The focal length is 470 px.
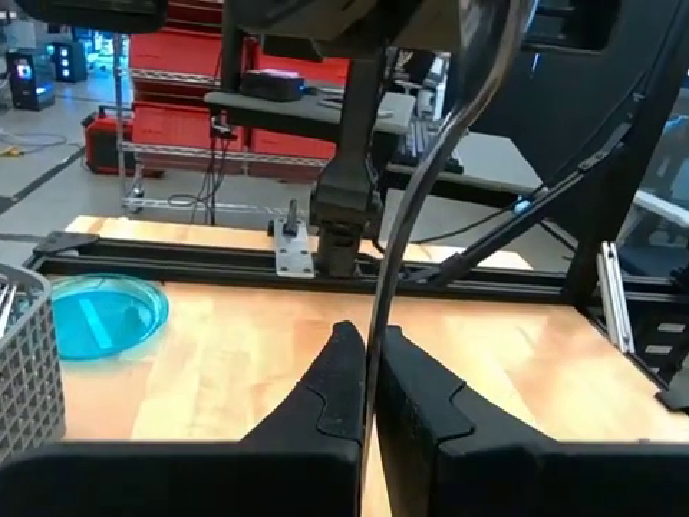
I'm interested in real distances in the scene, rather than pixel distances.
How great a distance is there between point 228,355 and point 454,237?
53.1 cm

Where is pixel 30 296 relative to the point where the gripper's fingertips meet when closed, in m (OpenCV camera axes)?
(-0.222, 0.006, 0.200)

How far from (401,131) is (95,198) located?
238.9 centimetres

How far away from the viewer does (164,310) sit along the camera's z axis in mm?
515

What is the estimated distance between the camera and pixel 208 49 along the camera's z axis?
2.22 m

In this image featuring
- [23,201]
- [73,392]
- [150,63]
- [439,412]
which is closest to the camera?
[439,412]

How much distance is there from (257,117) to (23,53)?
4367 millimetres

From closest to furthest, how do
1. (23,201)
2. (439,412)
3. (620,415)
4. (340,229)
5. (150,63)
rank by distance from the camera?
(439,412), (620,415), (340,229), (150,63), (23,201)

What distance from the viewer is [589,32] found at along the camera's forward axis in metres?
0.16

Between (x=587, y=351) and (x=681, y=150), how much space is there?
1553mm

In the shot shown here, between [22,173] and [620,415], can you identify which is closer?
[620,415]

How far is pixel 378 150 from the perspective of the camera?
39.41 inches

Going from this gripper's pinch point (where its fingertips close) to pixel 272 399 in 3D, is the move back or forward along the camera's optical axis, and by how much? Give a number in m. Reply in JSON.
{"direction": "forward", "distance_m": 0.322}

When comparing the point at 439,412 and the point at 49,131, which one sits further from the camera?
the point at 49,131

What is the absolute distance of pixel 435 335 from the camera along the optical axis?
572 millimetres

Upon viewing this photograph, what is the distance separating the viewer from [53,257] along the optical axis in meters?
0.56

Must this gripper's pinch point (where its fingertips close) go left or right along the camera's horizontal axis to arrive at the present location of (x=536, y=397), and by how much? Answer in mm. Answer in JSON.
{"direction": "right", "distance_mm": 196}

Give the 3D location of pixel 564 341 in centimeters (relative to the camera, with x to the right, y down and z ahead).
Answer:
(28.4, 10.7, 60.5)

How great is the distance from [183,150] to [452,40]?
8.197 feet

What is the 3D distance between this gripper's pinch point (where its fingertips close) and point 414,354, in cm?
2.4

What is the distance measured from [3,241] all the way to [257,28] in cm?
260.3

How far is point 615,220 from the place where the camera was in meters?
0.64

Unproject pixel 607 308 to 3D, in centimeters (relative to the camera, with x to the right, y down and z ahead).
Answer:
(35.7, 6.7, 63.7)

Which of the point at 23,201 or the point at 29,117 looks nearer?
the point at 23,201

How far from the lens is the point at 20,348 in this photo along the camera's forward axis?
27.7 centimetres

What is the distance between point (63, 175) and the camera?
2.99 metres

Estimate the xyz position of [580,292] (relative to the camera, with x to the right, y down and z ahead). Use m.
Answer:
(0.345, 0.049, 0.686)
